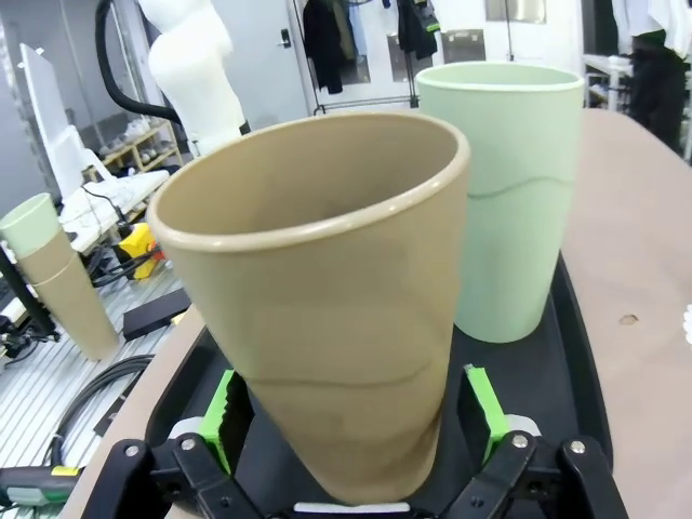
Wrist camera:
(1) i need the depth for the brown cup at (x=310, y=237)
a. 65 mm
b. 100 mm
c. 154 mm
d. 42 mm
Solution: a
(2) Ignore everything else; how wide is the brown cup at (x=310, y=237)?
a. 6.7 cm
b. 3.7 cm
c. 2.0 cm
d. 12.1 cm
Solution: a
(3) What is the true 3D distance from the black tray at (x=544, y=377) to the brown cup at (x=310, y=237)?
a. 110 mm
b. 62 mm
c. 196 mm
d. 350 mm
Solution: c
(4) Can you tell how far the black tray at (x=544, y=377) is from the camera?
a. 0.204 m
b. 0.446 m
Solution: a
